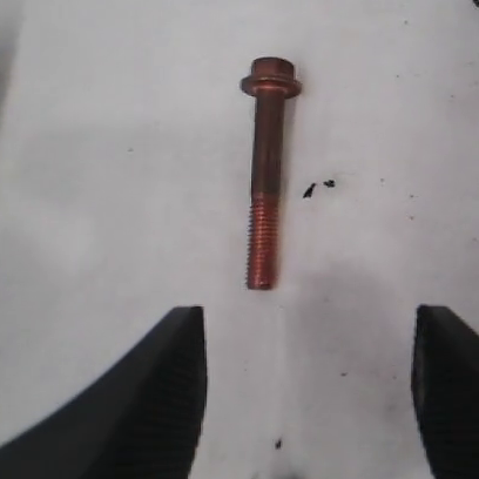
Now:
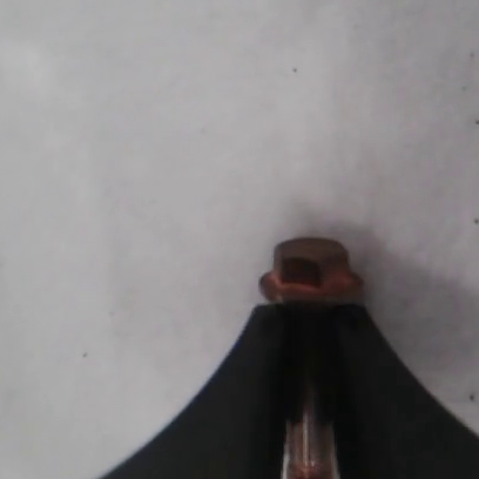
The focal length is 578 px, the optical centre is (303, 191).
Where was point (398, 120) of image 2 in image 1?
[354, 17]
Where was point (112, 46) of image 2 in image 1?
out of view
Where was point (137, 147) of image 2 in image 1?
[196, 21]
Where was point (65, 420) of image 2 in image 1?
[97, 190]
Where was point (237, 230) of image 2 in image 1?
[246, 73]
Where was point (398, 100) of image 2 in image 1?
[355, 7]
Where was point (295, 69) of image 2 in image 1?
out of view
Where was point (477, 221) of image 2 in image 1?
[390, 74]
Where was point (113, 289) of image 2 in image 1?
[156, 104]
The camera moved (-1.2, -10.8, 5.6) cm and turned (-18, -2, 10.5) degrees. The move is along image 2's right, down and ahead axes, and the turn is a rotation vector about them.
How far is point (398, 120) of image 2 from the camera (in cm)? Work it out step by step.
In image 1: (354, 17)
Lens distortion: small
With the camera's turn undone = (354, 17) rotated by (18, 2, -10.5) degrees = (328, -220)
Disparity in y = -220 − 120 = -340 px
Pixels from centre = -220 − 191 = -411 px
Depth = (focal length × move down − pixels from centre × move ahead) ÷ disparity = (578 × (-10.8) − (-411) × 5.6) ÷ (-340) = (-6242.4 − (-2301.6)) ÷ (-340) = -3940.8 ÷ (-340) = 11.6 cm
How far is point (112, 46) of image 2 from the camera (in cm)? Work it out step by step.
In image 1: out of view, so can't triangulate
Depth ≈ 12.9 cm
